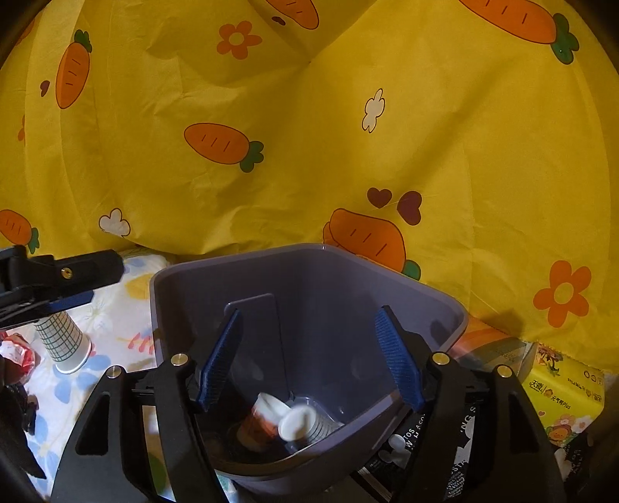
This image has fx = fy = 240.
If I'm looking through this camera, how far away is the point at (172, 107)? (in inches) About 14 in
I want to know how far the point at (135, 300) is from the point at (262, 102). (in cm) About 41 cm
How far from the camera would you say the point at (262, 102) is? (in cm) About 40 cm
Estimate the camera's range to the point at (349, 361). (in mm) About 306 mm
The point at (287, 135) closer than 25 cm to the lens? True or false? False
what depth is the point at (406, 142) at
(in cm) About 27 cm
